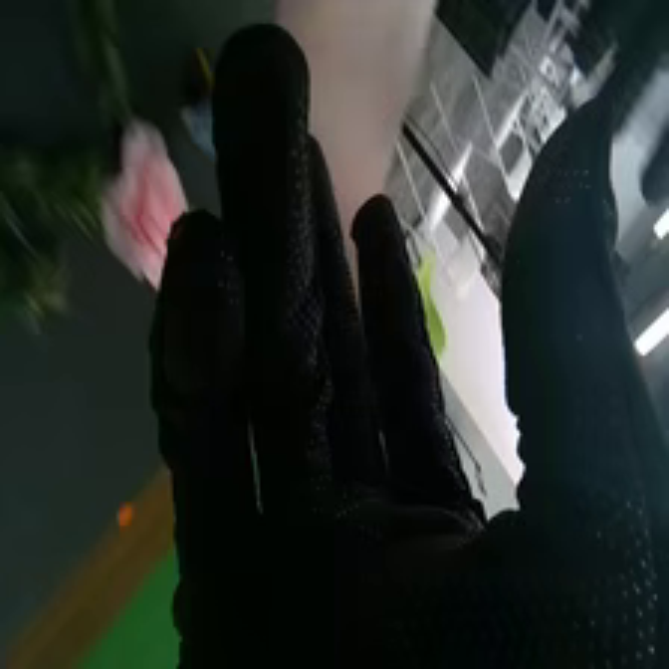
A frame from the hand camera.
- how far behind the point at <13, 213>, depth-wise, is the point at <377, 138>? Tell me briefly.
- Around 0.250m deeper.
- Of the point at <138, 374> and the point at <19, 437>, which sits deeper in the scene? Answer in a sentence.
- The point at <138, 374> is more distant.
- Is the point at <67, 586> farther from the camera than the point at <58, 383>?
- Yes
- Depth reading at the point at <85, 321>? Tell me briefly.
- Around 0.205m.
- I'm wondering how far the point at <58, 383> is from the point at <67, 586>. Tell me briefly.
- Roughly 0.147m.
